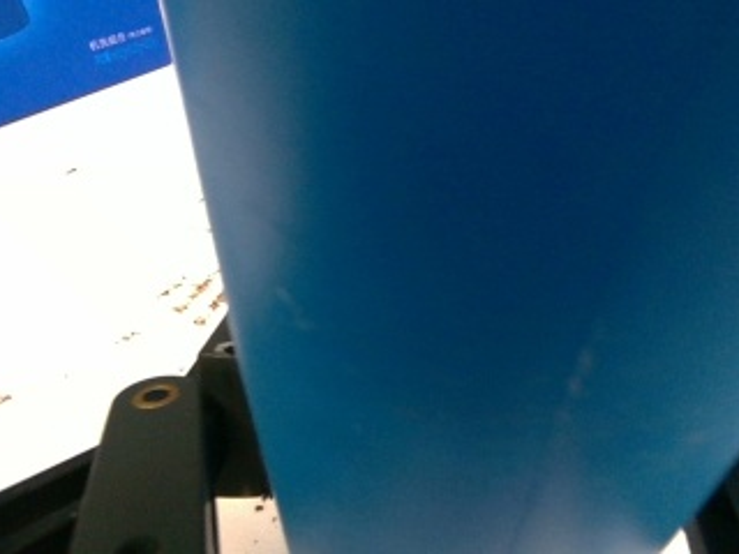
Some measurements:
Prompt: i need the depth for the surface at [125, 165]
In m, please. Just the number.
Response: 0.268

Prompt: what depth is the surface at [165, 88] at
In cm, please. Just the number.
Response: 34.2

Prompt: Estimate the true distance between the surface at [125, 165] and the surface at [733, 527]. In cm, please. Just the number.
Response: 28.6

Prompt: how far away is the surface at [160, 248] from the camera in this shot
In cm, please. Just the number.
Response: 21.9

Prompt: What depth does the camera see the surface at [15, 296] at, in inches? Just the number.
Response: 7.8

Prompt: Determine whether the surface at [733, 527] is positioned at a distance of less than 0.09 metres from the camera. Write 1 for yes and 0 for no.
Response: 1

